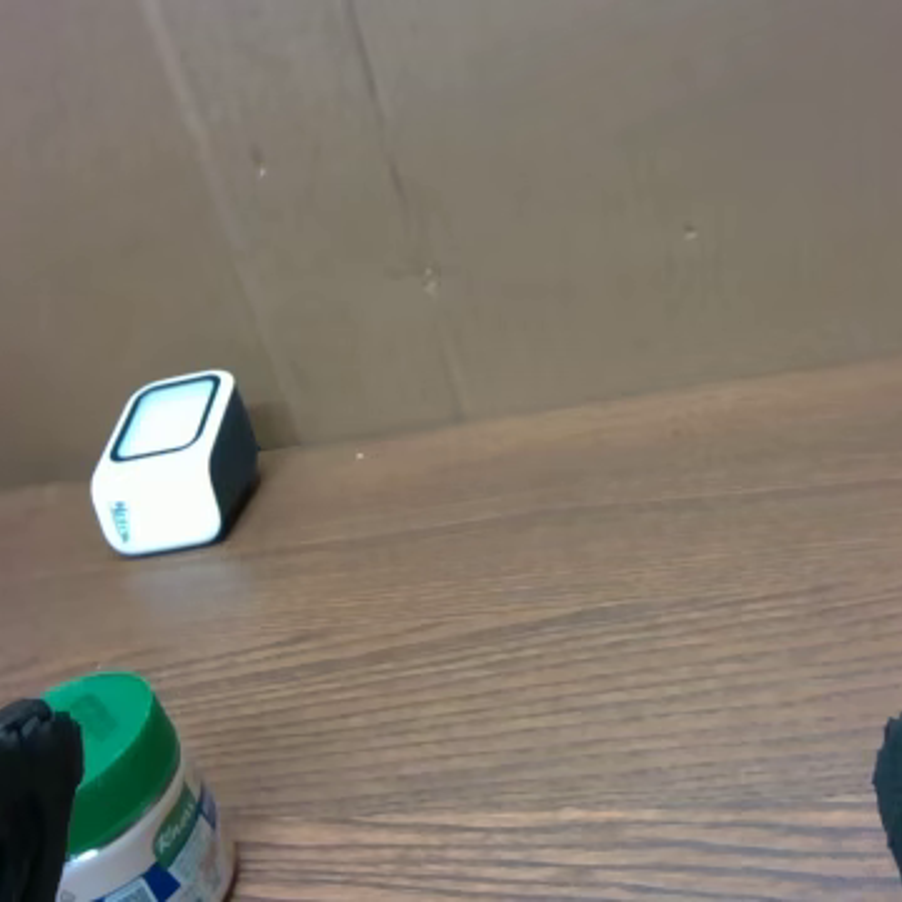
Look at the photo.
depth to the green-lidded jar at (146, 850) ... 10 in
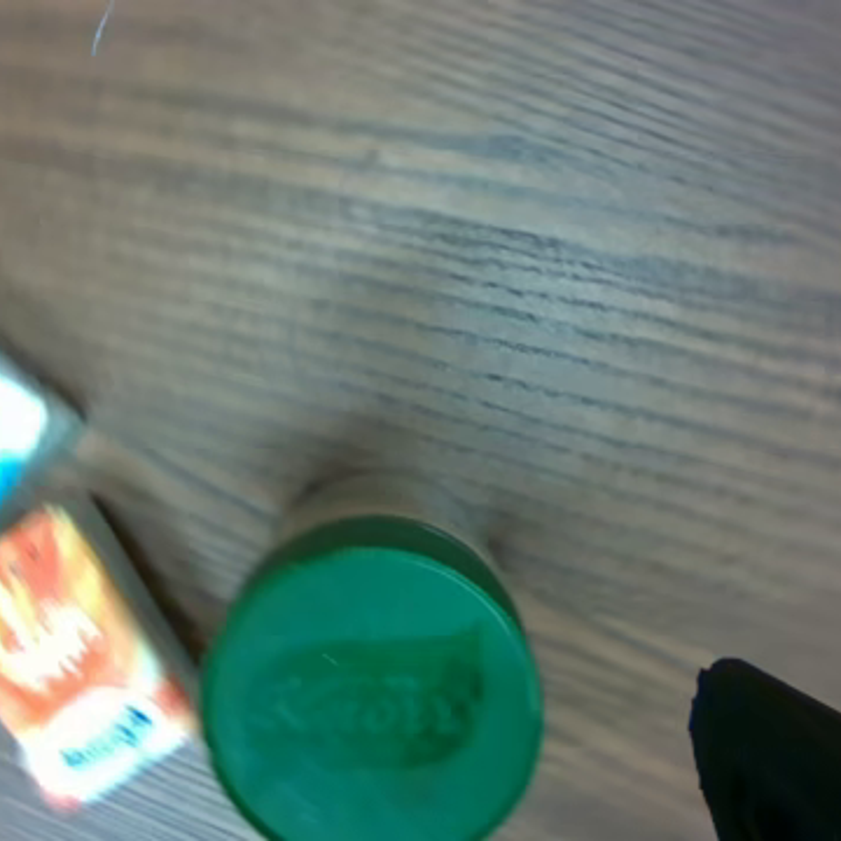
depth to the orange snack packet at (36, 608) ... 8 in
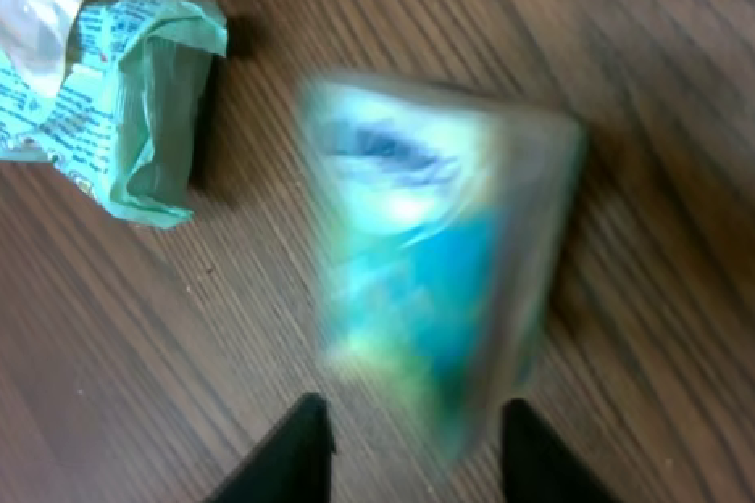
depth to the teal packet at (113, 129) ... 6 in
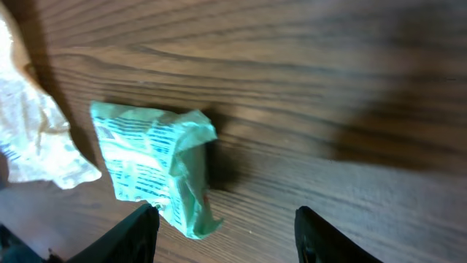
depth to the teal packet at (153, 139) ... 5 in
